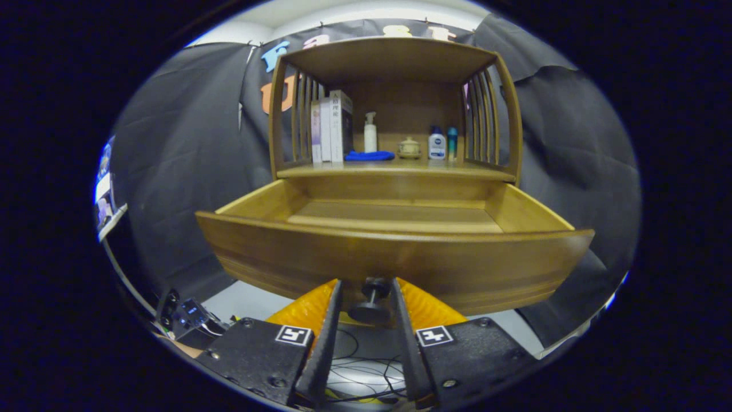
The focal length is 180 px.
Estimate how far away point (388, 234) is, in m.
0.134
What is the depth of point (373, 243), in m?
0.135
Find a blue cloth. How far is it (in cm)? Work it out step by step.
Position in the image: (354, 156)
Opposite edges: (346, 155), (394, 156)
Apparent size = sqrt((394 - 346)^2 + (156 - 155)^2) = 48 px
Actual size ≈ 14.8 cm
Distance = focal length * actual size / apparent size = 180 * 14.8 / 48 = 55.5 cm
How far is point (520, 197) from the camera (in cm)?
26.1
